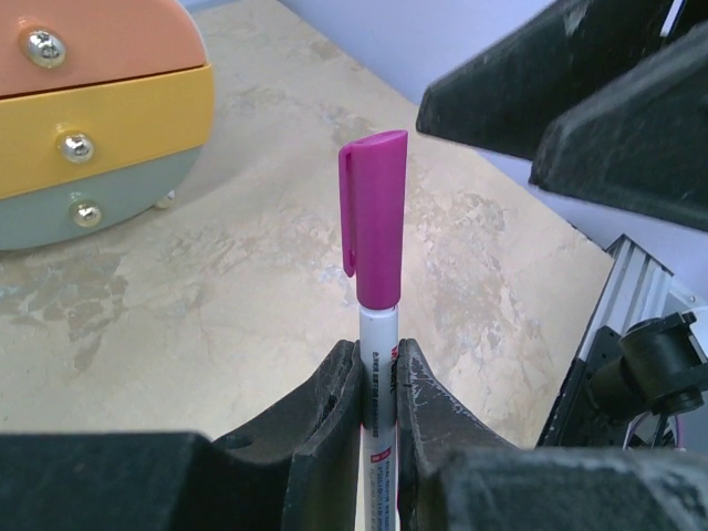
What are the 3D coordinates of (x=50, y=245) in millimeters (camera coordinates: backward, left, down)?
(-457, 271, -18)

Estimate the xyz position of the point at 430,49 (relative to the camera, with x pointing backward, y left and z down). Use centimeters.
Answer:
(-71.6, -11.8, -32.8)

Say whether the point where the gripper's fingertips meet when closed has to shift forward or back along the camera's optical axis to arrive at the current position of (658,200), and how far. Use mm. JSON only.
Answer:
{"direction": "back", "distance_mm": 58}

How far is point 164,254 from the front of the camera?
482mm

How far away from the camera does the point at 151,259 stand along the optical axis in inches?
18.72

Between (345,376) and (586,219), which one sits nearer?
(345,376)

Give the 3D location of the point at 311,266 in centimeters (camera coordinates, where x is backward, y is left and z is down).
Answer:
(-52.2, 4.4, 0.1)

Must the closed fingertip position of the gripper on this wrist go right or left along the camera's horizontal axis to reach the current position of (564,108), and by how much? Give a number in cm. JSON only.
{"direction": "right", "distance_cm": 5.4}

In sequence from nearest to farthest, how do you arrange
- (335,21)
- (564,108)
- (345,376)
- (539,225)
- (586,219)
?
(345,376), (564,108), (539,225), (586,219), (335,21)

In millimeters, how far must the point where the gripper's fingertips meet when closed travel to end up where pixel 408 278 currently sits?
407

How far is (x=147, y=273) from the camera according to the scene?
467mm

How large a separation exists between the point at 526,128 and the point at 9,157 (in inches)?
13.75

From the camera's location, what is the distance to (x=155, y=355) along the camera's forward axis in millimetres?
427

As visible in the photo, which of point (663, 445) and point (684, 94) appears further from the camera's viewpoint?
point (663, 445)

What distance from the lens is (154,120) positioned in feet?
1.28

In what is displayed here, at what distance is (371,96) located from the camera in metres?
0.72

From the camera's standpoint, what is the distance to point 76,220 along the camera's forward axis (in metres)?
0.41

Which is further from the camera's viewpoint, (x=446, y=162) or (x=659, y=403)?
(x=446, y=162)

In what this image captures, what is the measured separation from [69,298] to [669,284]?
770 mm

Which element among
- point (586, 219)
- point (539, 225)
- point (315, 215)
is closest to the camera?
point (315, 215)

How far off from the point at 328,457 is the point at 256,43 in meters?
0.74

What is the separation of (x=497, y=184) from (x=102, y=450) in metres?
0.72

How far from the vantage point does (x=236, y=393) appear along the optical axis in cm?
42.7

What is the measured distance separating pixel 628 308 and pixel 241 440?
2.236ft

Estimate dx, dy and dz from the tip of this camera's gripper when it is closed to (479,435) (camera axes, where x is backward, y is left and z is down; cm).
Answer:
(7.1, -1.2, 0.3)

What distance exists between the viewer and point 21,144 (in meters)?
0.34
